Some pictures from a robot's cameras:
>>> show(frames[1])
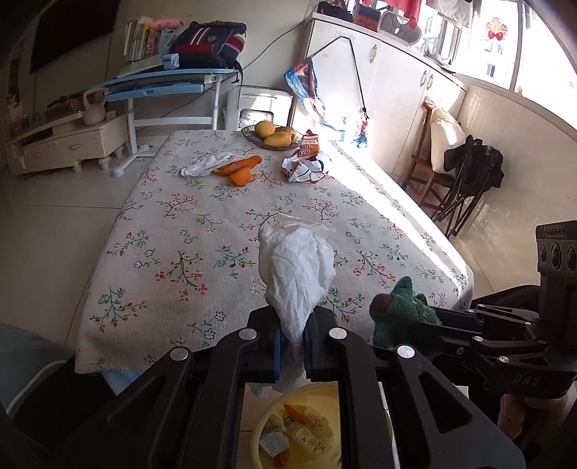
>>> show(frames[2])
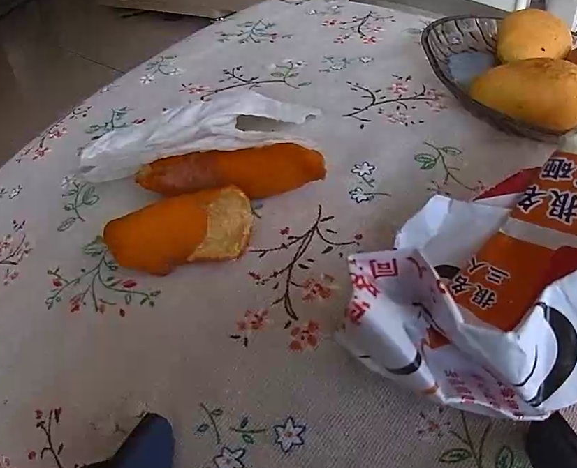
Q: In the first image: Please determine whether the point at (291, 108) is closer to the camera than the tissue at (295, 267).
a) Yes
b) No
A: b
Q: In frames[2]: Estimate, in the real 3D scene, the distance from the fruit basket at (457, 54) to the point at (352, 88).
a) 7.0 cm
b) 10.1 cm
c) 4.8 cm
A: a
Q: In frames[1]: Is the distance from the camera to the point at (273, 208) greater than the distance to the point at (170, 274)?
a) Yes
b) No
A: a
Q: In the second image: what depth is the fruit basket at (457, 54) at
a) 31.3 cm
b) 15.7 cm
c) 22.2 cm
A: c
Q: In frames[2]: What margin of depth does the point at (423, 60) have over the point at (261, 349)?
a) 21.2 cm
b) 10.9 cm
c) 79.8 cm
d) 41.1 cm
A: b
